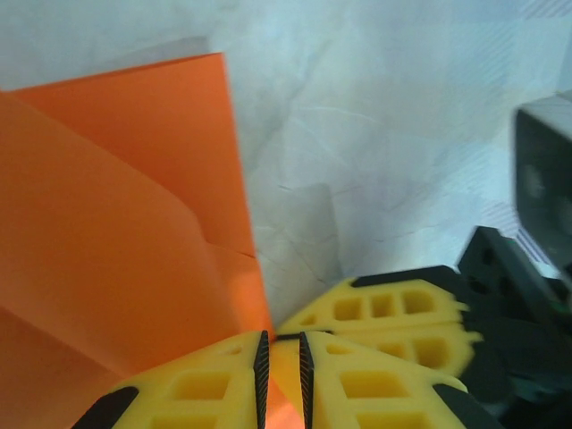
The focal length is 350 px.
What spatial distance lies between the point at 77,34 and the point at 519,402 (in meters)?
0.13

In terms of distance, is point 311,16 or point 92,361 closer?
point 92,361

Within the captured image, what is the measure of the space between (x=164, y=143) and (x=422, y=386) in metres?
0.07

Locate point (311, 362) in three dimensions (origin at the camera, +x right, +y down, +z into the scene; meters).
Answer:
(0.006, 0.031, 0.073)

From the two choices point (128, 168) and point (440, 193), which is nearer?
point (128, 168)

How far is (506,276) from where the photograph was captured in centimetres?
12.2

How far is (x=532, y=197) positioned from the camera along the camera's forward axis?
10.4cm

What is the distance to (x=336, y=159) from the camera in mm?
126

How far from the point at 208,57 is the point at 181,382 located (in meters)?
0.07

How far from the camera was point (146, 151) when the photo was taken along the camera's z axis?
0.229 feet

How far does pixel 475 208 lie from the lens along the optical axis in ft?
0.96

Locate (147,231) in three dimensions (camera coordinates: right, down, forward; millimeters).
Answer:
(-28, 3, 72)

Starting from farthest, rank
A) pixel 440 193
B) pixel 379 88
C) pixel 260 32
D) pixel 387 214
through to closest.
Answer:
pixel 440 193
pixel 387 214
pixel 379 88
pixel 260 32

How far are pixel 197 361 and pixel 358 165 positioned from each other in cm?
9.6

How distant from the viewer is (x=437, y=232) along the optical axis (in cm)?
23.4

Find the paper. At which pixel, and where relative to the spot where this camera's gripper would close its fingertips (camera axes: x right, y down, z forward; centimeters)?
(117,232), offset (-3.2, -3.2, -2.6)

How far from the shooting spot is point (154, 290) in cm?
7.6

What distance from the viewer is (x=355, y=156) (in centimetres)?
13.5
